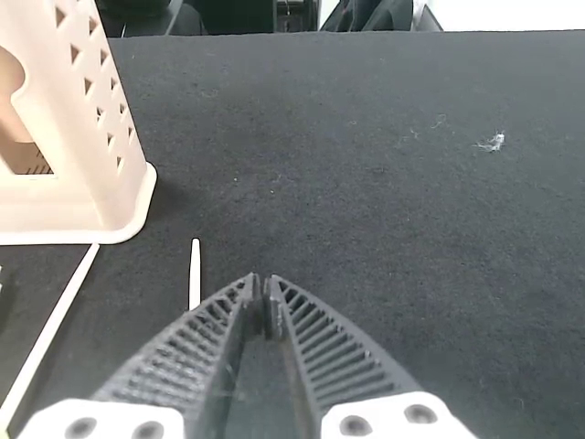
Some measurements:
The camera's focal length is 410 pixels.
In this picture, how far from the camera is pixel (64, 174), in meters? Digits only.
0.201
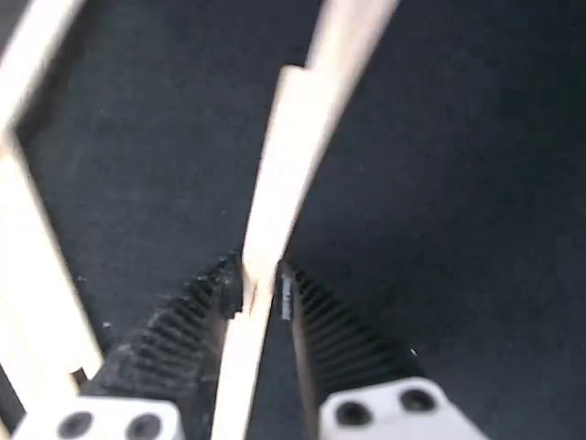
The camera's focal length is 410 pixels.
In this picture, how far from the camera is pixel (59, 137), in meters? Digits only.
0.109
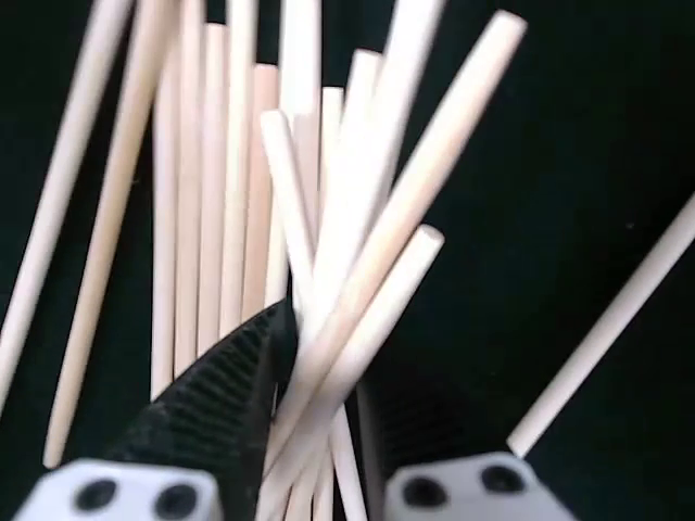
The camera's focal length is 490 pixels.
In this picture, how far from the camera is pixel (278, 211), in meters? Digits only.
0.130
